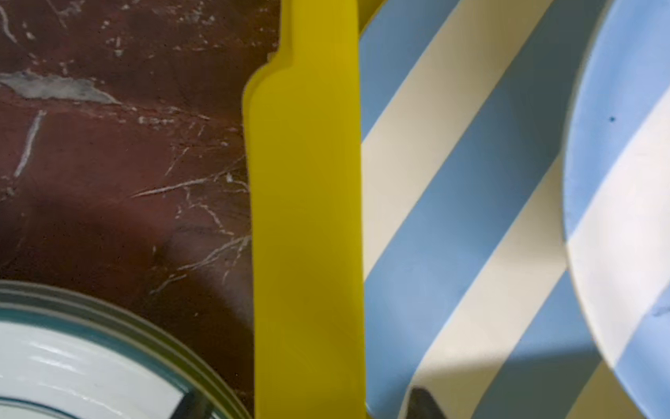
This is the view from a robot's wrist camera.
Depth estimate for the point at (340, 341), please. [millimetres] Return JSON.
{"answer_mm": 102}
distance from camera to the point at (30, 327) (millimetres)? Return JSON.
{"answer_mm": 147}
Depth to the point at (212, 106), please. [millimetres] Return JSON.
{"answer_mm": 180}
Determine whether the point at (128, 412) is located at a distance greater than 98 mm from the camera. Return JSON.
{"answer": true}
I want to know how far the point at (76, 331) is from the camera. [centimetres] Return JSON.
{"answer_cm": 15.1}
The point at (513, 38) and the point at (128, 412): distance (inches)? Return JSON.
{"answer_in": 6.7}
